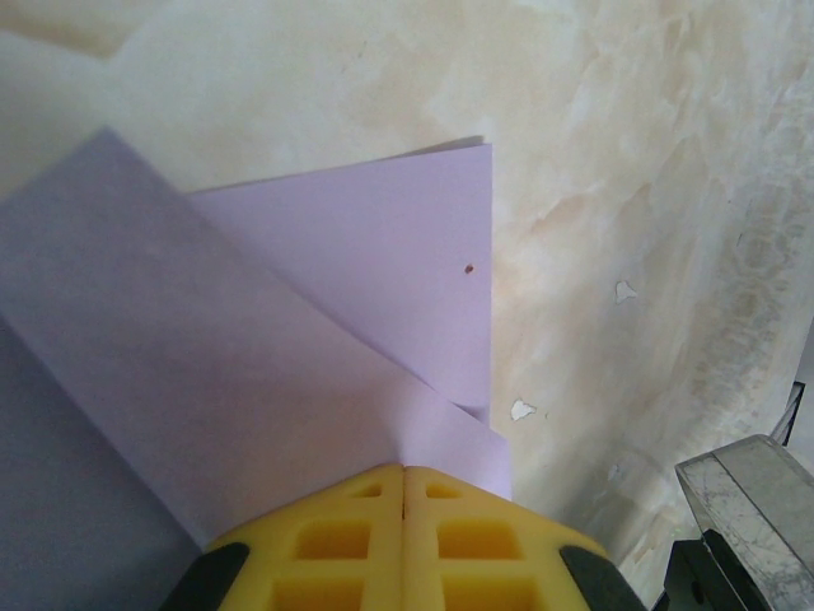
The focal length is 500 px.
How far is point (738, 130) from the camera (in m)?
0.18
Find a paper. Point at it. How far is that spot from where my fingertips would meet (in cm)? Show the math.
Where the fingertips would meet: at (402, 492), depth ≈ 9.4 cm
Paper: at (242, 404), depth ≈ 6.7 cm
Ahead = object depth - fingertip depth = 6.7 - 9.4 = -2.7 cm
Right of the fingertips ≈ -2.2 cm
Down from the fingertips ≈ -2.2 cm
Distance = √(ahead² + right² + down²) = √((-2.7)² + (-2.2)² + (-2.2)²) = 4.1 cm
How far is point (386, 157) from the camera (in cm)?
7.3
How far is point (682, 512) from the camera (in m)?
0.28
